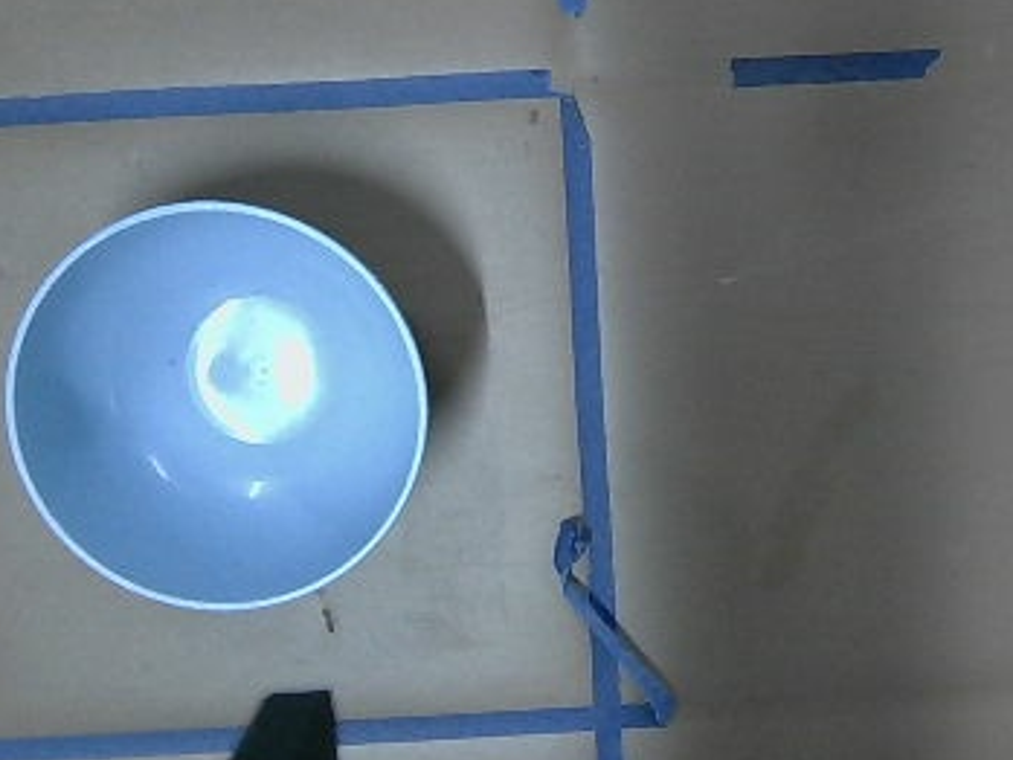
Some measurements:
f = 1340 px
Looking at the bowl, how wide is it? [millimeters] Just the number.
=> 137
